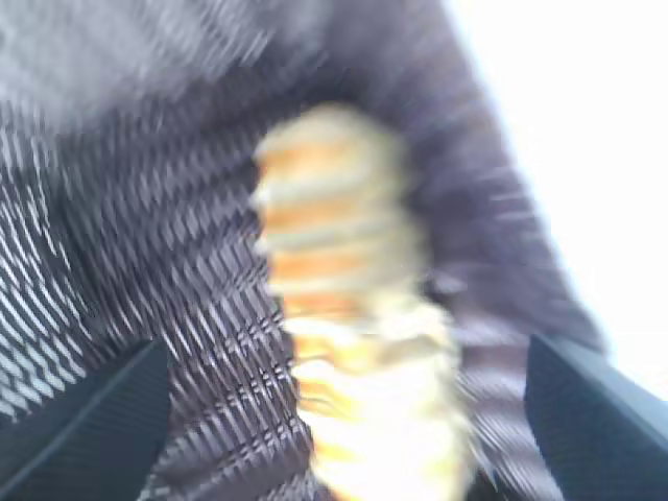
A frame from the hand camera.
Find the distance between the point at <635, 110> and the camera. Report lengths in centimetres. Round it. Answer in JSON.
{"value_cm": 24}
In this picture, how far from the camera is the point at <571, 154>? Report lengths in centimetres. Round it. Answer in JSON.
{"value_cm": 24}
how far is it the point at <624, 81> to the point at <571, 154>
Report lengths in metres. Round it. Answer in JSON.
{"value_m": 0.04}
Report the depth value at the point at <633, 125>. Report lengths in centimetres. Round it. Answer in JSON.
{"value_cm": 24}
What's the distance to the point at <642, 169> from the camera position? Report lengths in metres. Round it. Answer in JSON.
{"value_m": 0.24}
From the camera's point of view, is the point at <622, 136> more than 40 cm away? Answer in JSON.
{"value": false}
